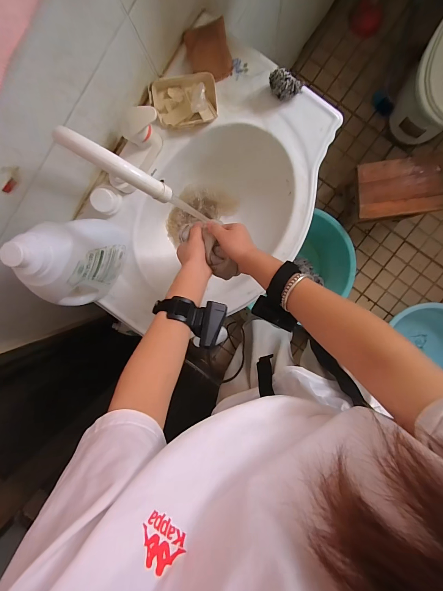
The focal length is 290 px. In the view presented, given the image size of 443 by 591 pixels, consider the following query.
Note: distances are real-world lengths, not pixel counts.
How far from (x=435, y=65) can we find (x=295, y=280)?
99.1 cm

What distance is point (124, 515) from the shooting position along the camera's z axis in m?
0.210

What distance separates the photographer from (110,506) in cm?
21.2

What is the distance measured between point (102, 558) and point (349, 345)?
0.940 ft

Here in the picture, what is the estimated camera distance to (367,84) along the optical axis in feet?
3.940

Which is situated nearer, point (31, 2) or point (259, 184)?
point (31, 2)

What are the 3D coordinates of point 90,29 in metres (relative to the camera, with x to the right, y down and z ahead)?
(-0.179, -0.364, 0.394)

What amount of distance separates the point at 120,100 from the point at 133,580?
2.145 ft

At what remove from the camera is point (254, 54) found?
0.577 m

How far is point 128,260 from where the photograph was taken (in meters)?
0.626

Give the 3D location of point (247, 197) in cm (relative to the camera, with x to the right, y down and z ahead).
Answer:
(6.0, -22.8, 67.0)

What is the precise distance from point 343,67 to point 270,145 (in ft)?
3.143

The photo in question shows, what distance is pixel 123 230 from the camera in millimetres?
604

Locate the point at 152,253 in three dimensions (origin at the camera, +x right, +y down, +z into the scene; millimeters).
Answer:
(-161, -98, 671)

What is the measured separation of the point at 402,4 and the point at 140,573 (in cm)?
180.6

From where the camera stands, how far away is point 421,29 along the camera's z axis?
1.179m

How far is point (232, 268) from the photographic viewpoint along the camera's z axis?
1.572ft

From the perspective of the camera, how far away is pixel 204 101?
1.807 feet

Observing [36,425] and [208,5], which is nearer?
[208,5]

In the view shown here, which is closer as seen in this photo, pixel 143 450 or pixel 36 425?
pixel 143 450

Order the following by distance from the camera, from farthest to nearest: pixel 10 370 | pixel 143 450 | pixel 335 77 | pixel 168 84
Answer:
pixel 335 77
pixel 10 370
pixel 168 84
pixel 143 450

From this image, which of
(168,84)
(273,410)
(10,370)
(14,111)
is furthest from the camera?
(10,370)

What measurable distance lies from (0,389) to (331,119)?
878 mm
